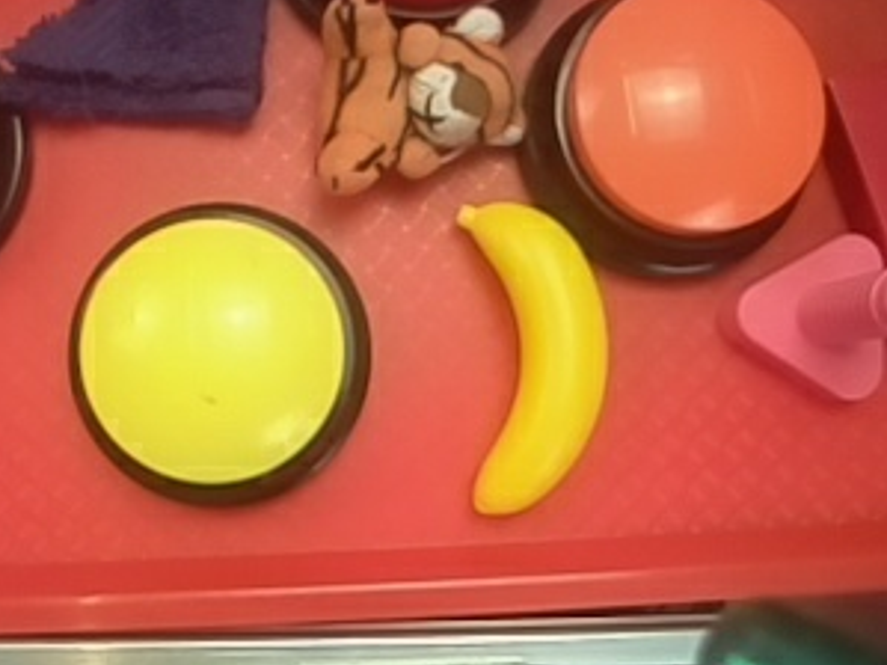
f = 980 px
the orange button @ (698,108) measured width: 7.6 cm.
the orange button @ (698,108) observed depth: 25.9 cm.
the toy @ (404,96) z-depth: 26.6 cm.
